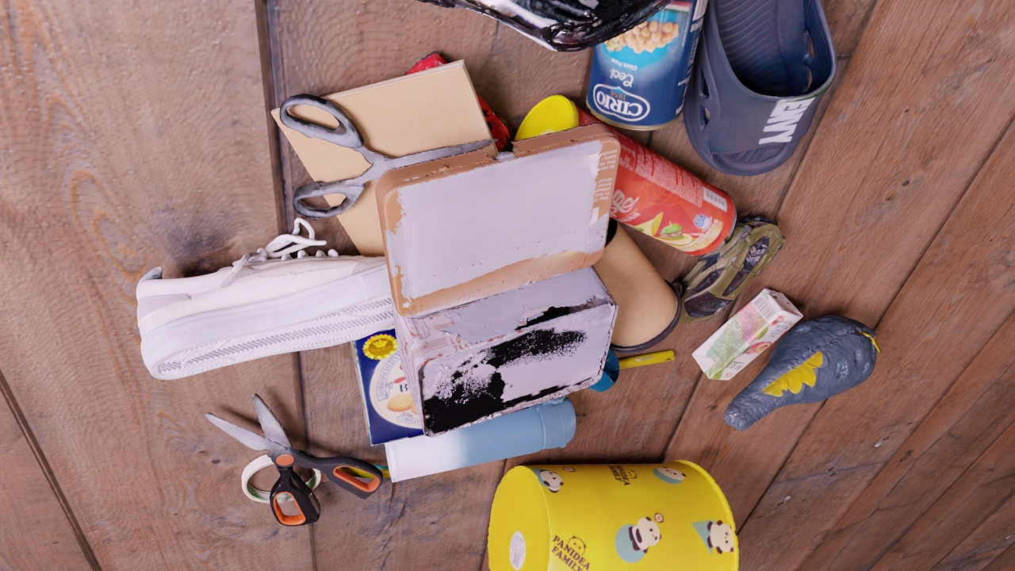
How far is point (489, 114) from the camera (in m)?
0.547
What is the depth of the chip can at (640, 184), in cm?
63.0
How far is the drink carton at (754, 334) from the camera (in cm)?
85.9
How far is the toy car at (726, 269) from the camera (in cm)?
77.8
